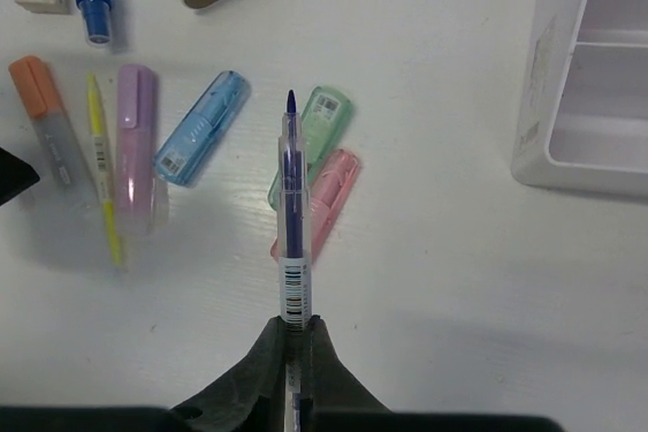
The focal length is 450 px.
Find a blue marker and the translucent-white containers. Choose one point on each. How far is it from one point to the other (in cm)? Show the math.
Blue marker: at (200, 129), depth ≈ 29.8 cm
Translucent-white containers: at (605, 104), depth ≈ 24.8 cm
Offset in the image plane ≈ 23.7 cm
Depth offset = 29.8 - 24.8 = 5.0 cm
Distance = √(offset in the image plane² + depth offset²) = √(23.7² + 5.0²) = 24.2 cm
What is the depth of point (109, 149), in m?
0.32
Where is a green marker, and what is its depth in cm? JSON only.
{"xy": [325, 123], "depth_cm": 28.6}
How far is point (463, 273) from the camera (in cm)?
29.1
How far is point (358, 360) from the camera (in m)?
0.30
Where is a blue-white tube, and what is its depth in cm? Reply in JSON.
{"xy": [94, 20], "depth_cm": 29.6}
